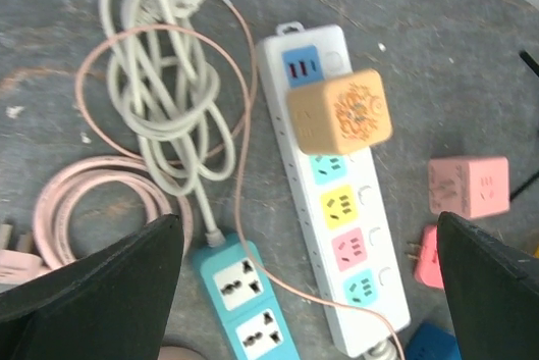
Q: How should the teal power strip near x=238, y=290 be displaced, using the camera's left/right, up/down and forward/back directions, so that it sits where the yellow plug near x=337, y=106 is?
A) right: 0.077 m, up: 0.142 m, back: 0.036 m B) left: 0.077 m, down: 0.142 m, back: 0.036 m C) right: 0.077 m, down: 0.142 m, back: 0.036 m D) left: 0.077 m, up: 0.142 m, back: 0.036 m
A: A
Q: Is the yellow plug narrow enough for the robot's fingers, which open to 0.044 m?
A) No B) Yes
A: A
